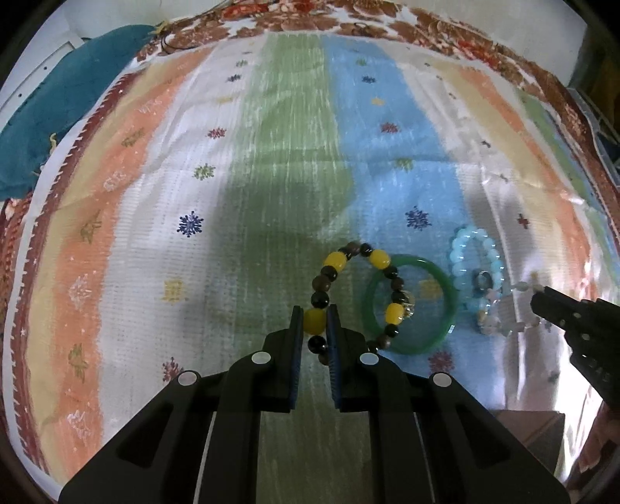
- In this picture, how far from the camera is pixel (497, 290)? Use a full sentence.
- Pixel (497, 290) is at a depth of 159 mm.
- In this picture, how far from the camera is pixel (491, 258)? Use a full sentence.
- Pixel (491, 258) is at a depth of 169 mm.
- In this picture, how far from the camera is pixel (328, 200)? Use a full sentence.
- Pixel (328, 200) is at a depth of 188 mm.
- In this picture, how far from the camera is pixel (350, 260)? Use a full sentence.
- Pixel (350, 260) is at a depth of 172 mm.
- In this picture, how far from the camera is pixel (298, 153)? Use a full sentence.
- Pixel (298, 153) is at a depth of 205 mm.
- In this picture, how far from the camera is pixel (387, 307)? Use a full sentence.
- Pixel (387, 307) is at a depth of 147 mm.
